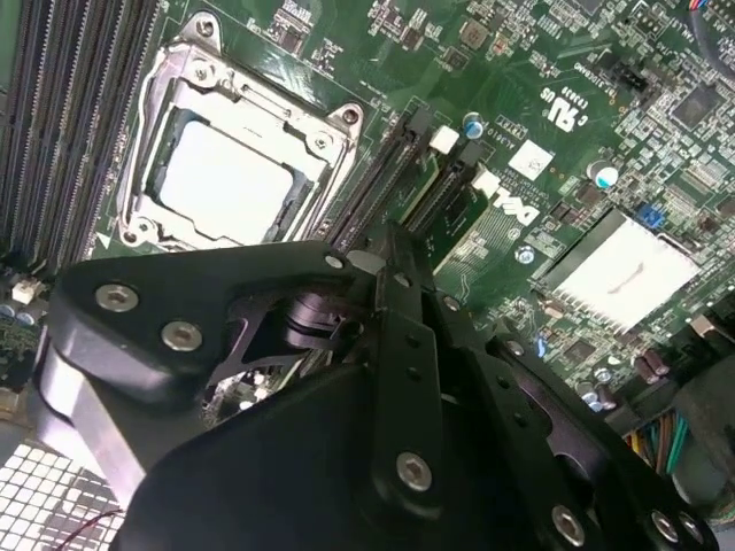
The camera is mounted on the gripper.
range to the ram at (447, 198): 17.4 cm
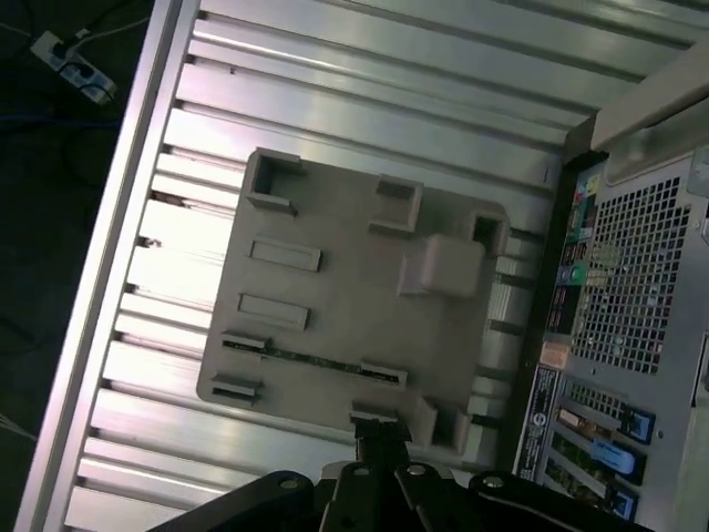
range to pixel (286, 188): 35.7 cm
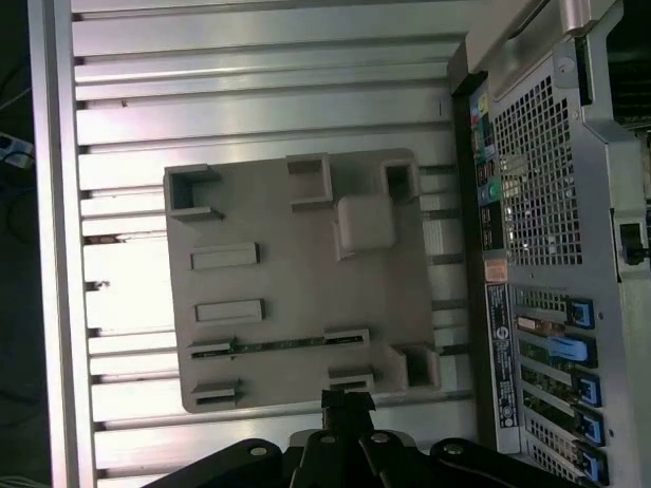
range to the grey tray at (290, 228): 35.4 cm
